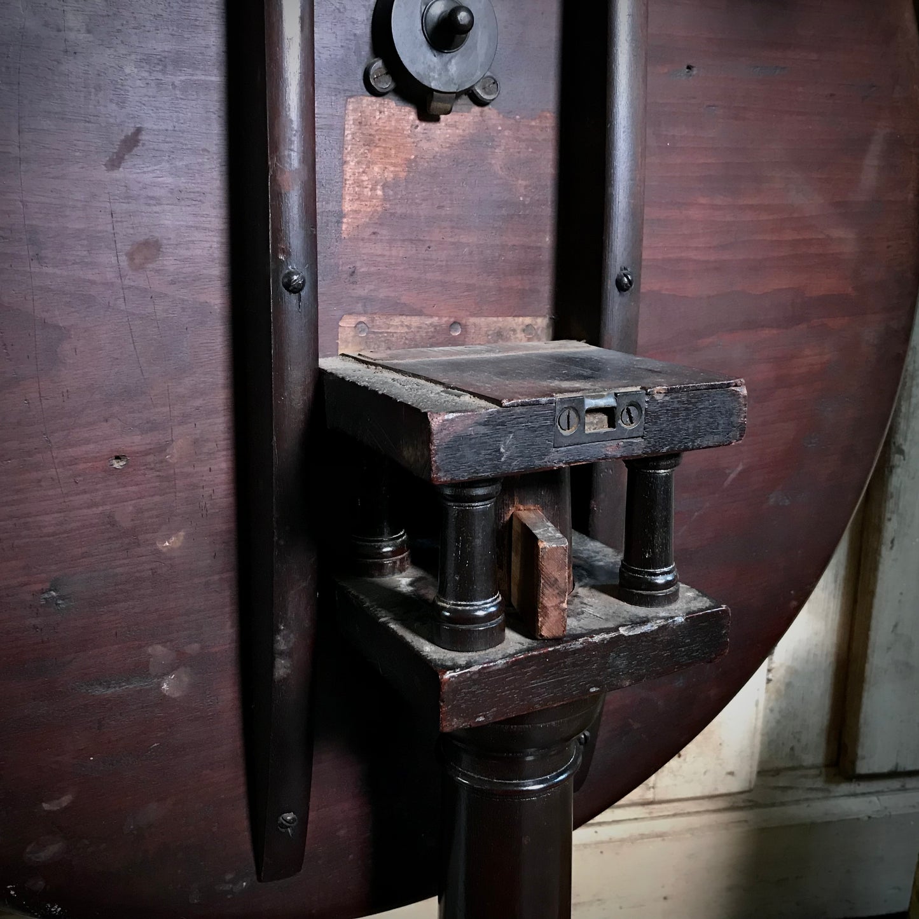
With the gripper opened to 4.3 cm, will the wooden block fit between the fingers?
yes
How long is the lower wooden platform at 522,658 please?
21.2 cm
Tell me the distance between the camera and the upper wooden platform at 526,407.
82.5 cm
